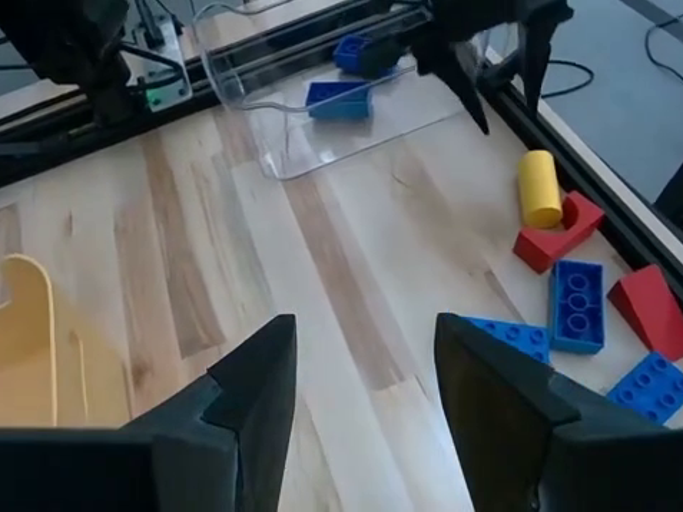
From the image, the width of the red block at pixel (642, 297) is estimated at 3 centimetres.
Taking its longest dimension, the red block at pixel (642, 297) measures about 6 centimetres.
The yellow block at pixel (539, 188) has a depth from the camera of 37 centimetres.
